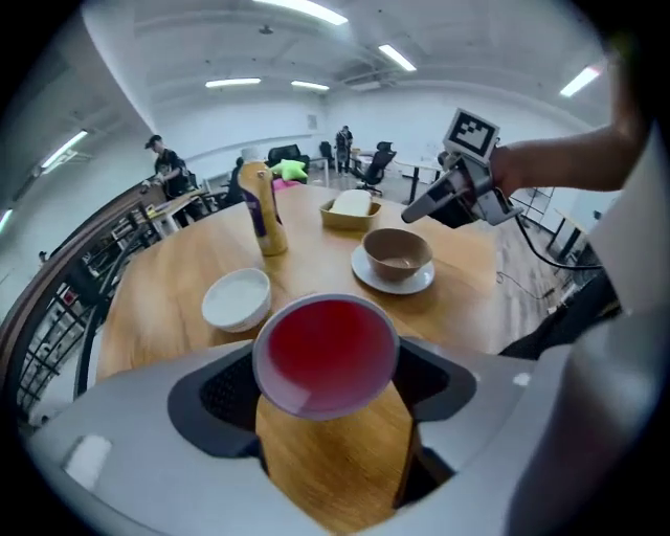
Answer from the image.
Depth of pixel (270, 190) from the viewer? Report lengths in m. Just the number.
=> 0.26
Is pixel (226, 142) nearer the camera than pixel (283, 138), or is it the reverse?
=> pixel (226, 142)
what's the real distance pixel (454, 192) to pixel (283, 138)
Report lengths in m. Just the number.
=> 6.30
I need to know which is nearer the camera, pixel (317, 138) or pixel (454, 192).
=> pixel (454, 192)
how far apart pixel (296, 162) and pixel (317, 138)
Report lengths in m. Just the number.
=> 5.40
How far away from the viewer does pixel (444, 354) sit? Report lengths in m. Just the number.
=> 0.06
